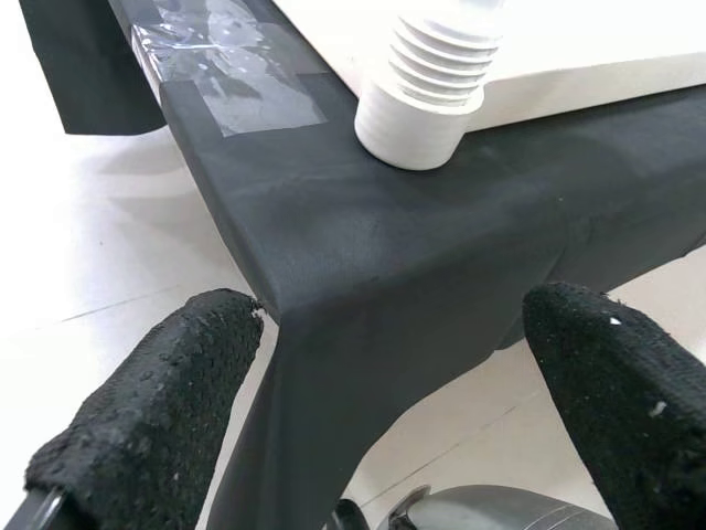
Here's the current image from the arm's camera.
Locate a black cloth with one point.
363,255

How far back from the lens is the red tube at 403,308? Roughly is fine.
I can't see the red tube here.

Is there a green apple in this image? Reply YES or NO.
NO

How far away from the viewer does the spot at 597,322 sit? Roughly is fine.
From where the picture was taken, the spot at 597,322 is about 78 mm away.

